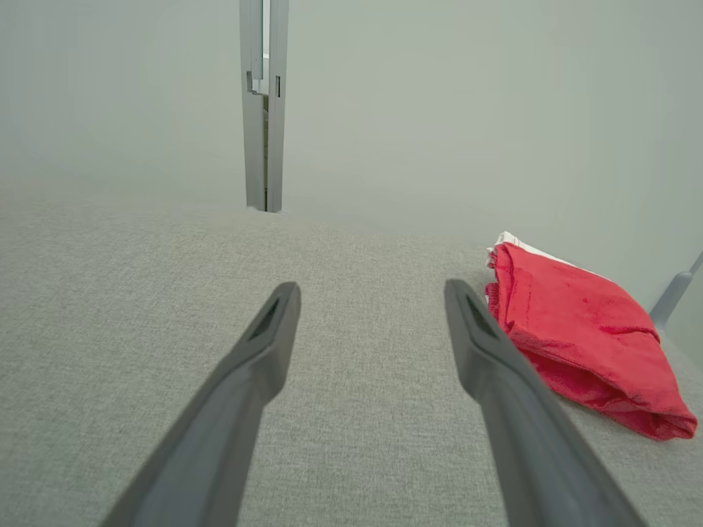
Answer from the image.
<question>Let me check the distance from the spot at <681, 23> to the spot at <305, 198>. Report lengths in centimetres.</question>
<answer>My estimate is 75.2 cm.</answer>
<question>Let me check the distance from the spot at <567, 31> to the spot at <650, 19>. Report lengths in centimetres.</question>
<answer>My estimate is 14.5 cm.</answer>
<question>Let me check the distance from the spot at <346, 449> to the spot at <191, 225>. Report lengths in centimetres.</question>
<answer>My estimate is 30.1 cm.</answer>
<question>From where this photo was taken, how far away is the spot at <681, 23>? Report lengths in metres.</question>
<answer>The depth is 0.580 m.</answer>
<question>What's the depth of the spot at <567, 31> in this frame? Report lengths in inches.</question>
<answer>Approximately 23.6 in.</answer>
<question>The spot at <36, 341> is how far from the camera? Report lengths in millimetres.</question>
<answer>About 238 mm from the camera.</answer>
